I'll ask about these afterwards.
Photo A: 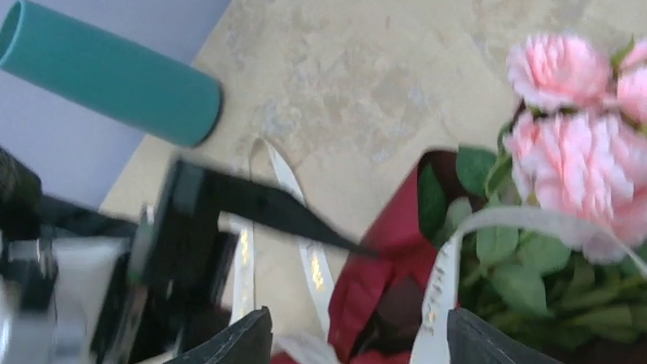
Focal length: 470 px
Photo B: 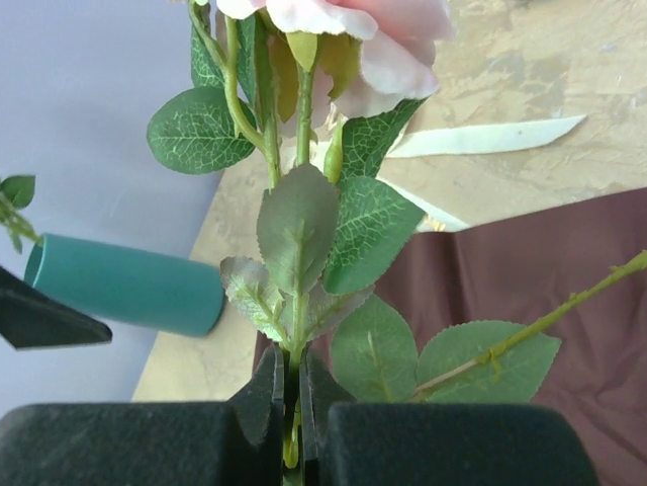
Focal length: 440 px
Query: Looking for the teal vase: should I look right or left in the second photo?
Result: left
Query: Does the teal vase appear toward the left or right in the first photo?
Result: left
